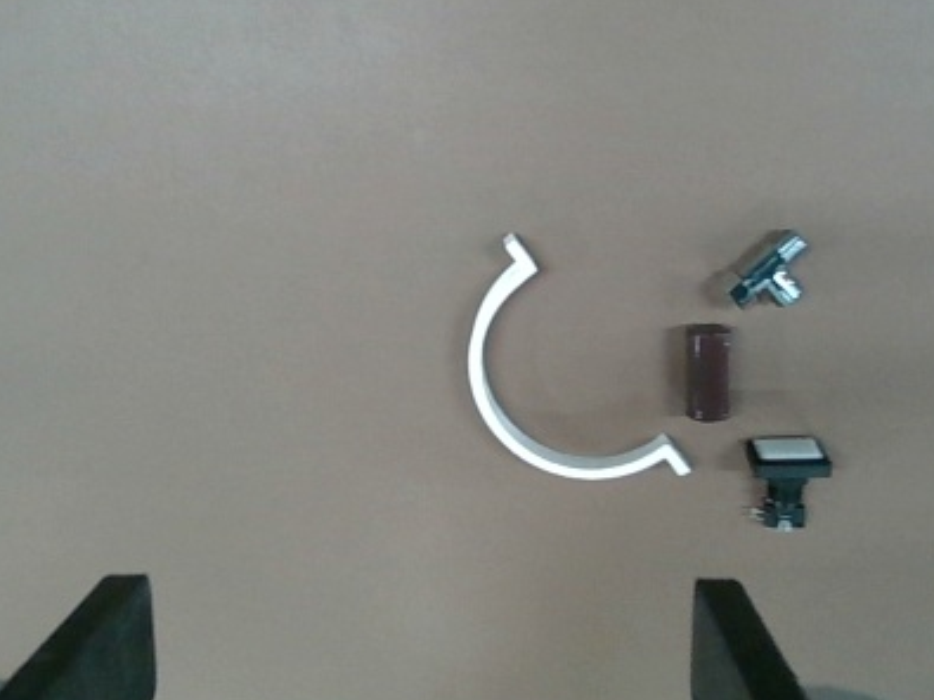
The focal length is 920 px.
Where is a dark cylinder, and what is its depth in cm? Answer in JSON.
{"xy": [705, 344], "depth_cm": 60.5}
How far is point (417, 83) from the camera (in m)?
0.605
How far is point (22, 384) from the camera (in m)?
0.666
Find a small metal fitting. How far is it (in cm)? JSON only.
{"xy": [760, 273], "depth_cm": 59.6}
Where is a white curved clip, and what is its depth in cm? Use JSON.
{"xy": [523, 268], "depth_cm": 60.8}
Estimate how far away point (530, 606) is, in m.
0.672
